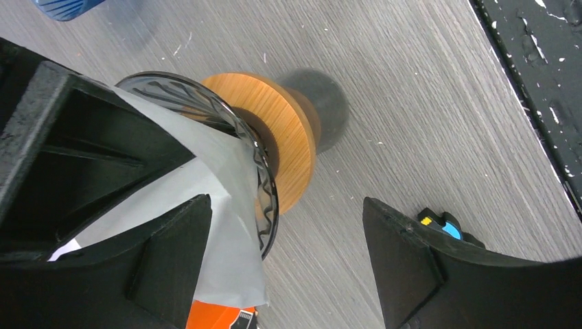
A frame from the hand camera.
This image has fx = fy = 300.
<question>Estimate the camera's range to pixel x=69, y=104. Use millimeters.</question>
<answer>about 95mm</answer>
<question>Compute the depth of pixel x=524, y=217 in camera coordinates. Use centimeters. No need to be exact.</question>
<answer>about 28cm</answer>
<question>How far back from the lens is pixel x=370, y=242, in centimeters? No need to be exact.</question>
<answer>about 13cm</answer>
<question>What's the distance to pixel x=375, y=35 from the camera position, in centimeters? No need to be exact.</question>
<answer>about 27cm</answer>
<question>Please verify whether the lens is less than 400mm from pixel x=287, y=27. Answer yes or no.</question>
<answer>yes</answer>
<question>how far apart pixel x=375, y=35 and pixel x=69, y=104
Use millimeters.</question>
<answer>about 248mm</answer>
